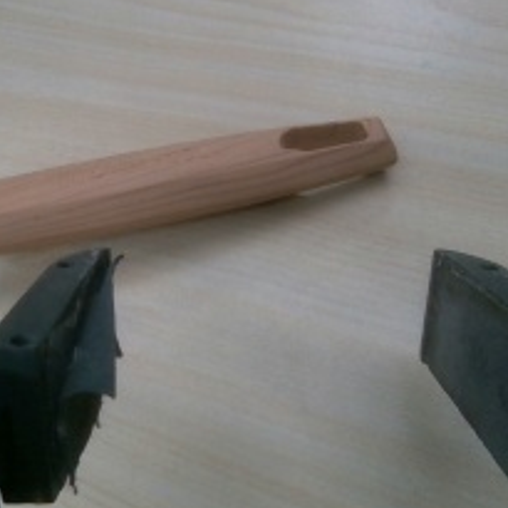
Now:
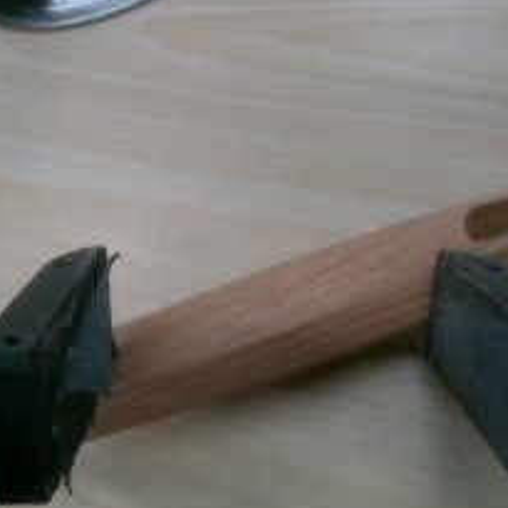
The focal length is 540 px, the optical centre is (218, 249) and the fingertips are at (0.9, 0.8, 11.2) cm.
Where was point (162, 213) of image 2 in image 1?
[60, 107]
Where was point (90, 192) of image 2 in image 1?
[5, 91]
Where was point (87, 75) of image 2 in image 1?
[15, 7]
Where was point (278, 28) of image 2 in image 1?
out of view
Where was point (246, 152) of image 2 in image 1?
[131, 65]
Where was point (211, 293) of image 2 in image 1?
[84, 162]
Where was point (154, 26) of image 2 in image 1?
out of view
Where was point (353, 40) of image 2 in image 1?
out of view
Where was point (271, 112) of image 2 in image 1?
[154, 38]
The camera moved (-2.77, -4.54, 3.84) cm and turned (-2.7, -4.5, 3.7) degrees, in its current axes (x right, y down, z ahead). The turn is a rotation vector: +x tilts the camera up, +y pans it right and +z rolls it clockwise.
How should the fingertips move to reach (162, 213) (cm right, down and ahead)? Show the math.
In image 1: (60, 107)
Lens distortion: small
Without the rotation = (60, 107) rotated by (2.7, 4.5, -3.7) degrees = (94, 92)
Shift in y = 92 - 213 = -121 px
Pixels from centre = 92 - 249 = -157 px
Depth = (focal length * move down - pixels from centre * move ahead) / shift = (540 * (-4.54) - (-157) * 3.84) / (-121) = (-2451.6 - (-602.88)) / (-121) = -1848.72 / (-121) = 15.3 cm
Right of the camera = (x - centre x) * depth / focal length = (162 - 218) * 15.3 / 540 = -1.6 cm
Down from the camera = (y - centre y) * depth / focal length = (213 - 249) * 15.3 / 540 = -1.0 cm
From the fingertips = (right, down, depth) - fingertips = (-1.6, -1.0, 15.3) - (0.9, 0.8, 11.2) = (-2.5, -1.8, 4.1) cm
Between the fingers? no
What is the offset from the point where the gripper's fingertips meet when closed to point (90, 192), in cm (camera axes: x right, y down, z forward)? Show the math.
In image 1: (5, 91)
Lens distortion: small
Without the rotation = (5, 91) rotated by (2.7, 4.5, -3.7) degrees = (40, 80)
Shift in y = 80 - 192 = -112 px
Pixels from centre = 80 - 249 = -169 px
Depth = (focal length * move down - pixels from centre * move ahead) / shift = (540 * (-4.54) - (-169) * 3.84) / (-112) = (-2451.6 - (-648.96)) / (-112) = -1802.64 / (-112) = 16.1 cm
Right of the camera = (x - centre x) * depth / focal length = (90 - 218) * 16.1 / 540 = -3.8 cm
Down from the camera = (y - centre y) * depth / focal length = (192 - 249) * 16.1 / 540 = -1.7 cm
From the fingertips = (right, down, depth) - fingertips = (-3.8, -1.7, 16.1) - (0.9, 0.8, 11.2) = (-4.7, -2.5, 4.9) cm
Between the fingers? no
